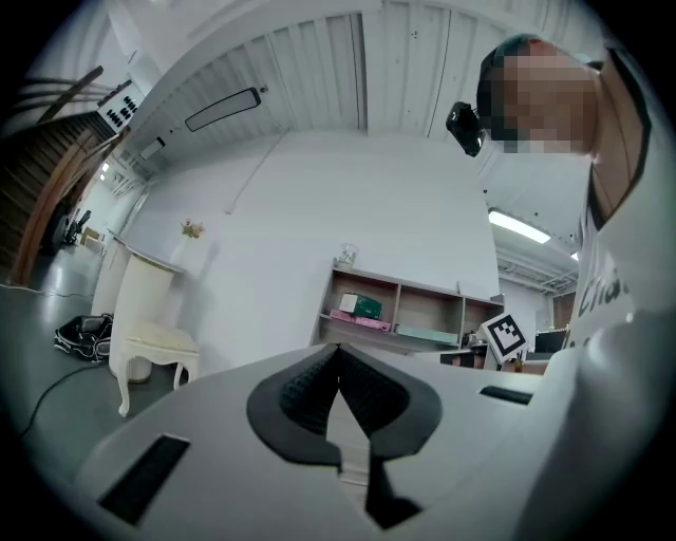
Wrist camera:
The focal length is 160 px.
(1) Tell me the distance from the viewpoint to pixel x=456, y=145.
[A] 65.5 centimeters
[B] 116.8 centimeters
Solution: B
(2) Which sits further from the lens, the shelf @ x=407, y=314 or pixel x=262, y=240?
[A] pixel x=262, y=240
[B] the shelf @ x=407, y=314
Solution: A
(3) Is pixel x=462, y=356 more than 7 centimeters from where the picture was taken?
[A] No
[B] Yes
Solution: B
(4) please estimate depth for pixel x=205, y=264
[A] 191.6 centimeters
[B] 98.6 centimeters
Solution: B
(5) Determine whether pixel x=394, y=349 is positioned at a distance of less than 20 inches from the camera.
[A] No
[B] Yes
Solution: A
